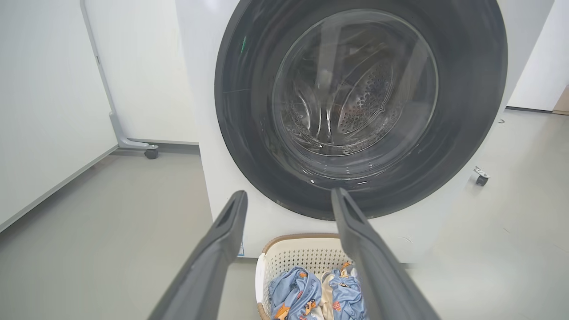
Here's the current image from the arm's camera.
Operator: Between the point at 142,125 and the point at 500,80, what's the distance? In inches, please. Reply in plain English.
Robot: approx 48.2 inches
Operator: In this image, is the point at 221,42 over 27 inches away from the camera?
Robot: no
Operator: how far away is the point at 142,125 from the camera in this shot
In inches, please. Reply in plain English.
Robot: Roughly 39.6 inches from the viewpoint.
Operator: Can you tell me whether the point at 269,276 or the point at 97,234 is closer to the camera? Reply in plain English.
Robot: Looks like the point at 269,276.
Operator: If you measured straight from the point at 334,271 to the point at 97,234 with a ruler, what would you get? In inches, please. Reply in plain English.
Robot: About 28.9 inches apart.
